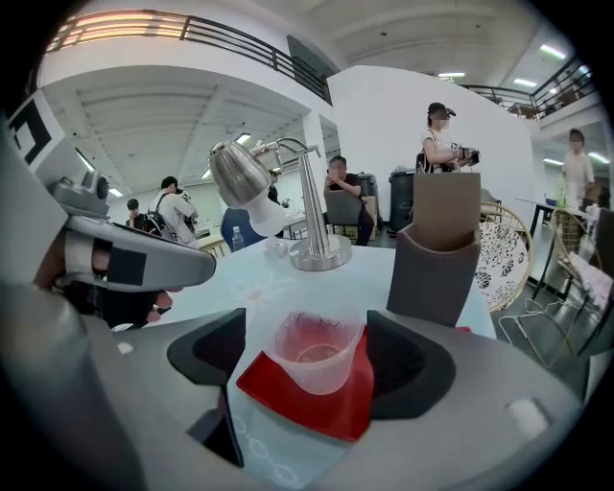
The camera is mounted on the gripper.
pixel of the translucent plastic cup: x=315, y=353
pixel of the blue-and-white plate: not in this picture
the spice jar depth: not in frame
